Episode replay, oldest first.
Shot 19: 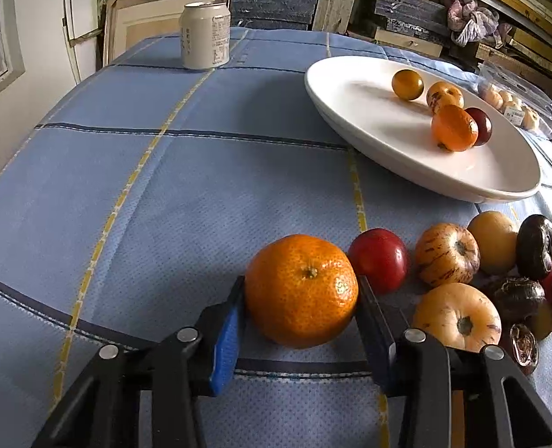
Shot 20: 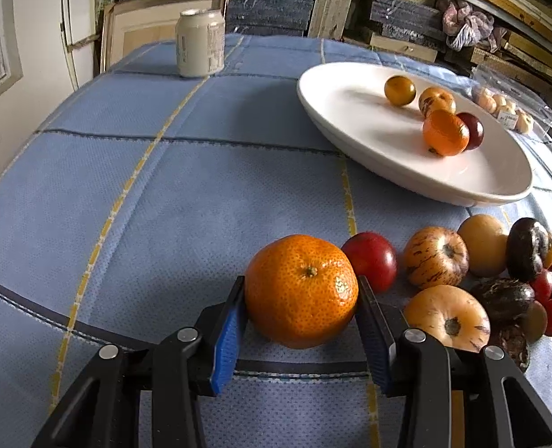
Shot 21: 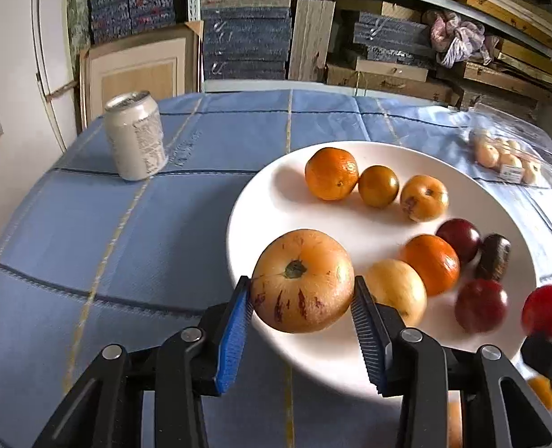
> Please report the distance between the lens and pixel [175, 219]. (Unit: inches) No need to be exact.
10 inches.
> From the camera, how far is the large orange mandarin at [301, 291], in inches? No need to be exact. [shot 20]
Looks like 4 inches.
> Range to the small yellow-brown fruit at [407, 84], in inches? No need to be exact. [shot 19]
Approximately 10 inches.
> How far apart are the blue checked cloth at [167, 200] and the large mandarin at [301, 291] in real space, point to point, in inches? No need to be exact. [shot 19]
5 inches or so.
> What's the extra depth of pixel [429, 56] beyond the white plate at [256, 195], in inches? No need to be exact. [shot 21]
28 inches, approximately.
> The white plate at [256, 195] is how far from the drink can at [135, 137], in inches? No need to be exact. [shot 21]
The distance is about 6 inches.
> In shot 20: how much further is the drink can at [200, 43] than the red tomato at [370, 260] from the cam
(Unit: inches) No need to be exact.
by 6 inches
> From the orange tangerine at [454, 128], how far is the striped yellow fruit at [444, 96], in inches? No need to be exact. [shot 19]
Around 3 inches.
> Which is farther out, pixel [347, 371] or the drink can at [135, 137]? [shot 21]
It would be the drink can at [135, 137].
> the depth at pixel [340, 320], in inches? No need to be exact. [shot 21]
It's roughly 7 inches from the lens.
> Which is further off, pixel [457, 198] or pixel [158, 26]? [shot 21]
Pixel [158, 26].
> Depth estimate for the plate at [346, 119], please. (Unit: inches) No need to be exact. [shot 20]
The plate at [346, 119] sits about 10 inches away.
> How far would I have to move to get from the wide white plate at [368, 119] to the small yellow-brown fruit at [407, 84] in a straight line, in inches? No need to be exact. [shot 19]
About 3 inches, straight-line.
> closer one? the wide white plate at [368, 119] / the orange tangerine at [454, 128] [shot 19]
The orange tangerine, by the look of it.
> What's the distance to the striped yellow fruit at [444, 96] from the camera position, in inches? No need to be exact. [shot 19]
Its depth is about 9 inches.
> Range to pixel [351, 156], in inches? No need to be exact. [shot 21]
That's 9 inches.
